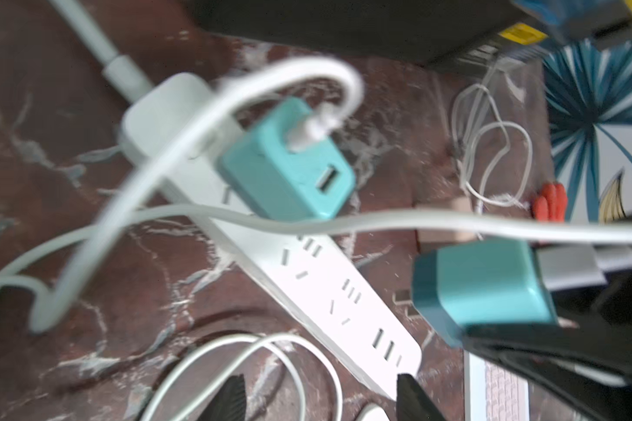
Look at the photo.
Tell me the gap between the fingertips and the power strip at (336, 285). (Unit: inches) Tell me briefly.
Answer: Around 3.0in to the power strip at (336, 285).
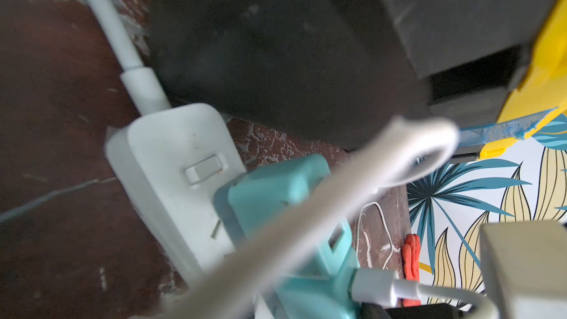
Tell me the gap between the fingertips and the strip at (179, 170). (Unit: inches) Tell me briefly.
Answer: Around 2.9in to the strip at (179, 170).
